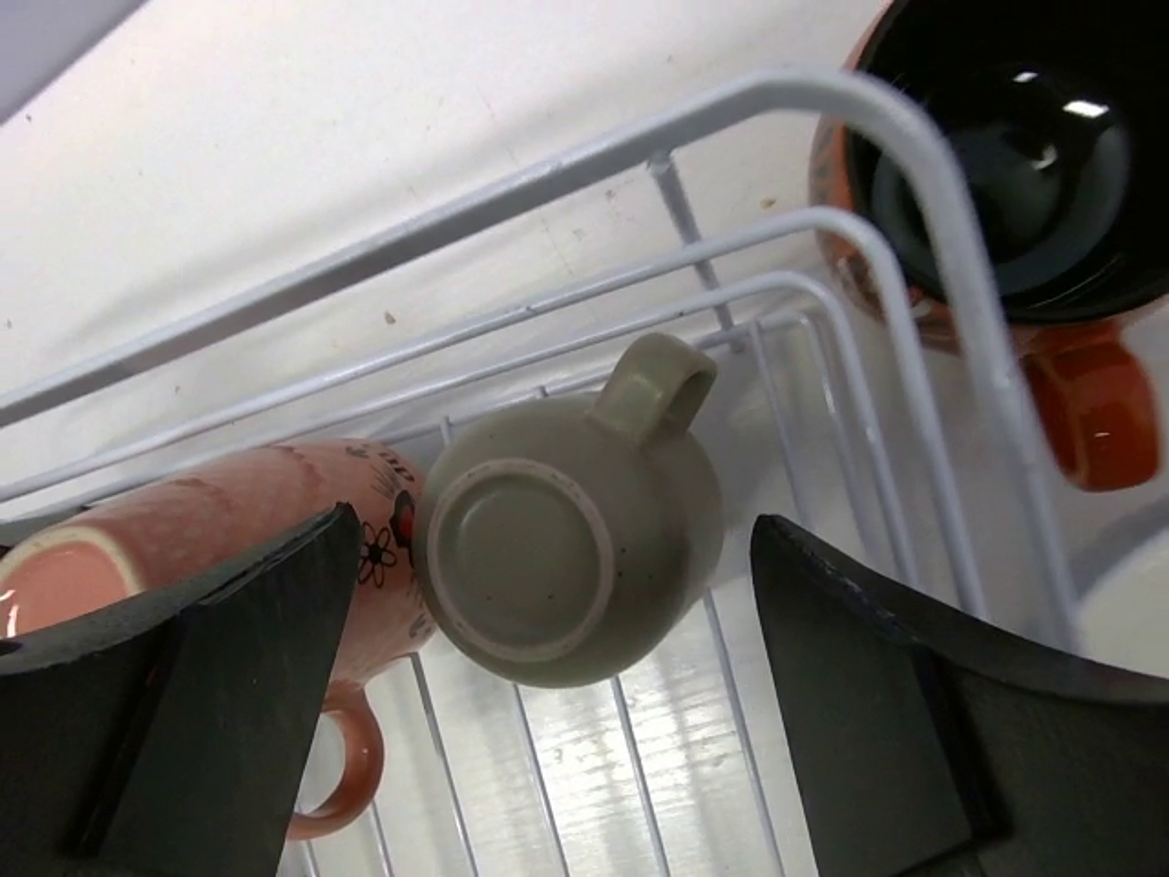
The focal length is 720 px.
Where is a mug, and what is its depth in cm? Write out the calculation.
Location: (570, 512)
Edge pixels: (529, 403), (653, 645)
Size in pixels = √((653 − 529)² + (645 − 403)²) = 272 px
Physical size ≈ 5.5 cm
Distance from the camera = focal length × physical size ÷ size in pixels = 720 × 5.5 ÷ 272 = 14.6 cm
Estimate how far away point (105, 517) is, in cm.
12.9
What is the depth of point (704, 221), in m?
0.199
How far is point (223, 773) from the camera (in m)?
0.095
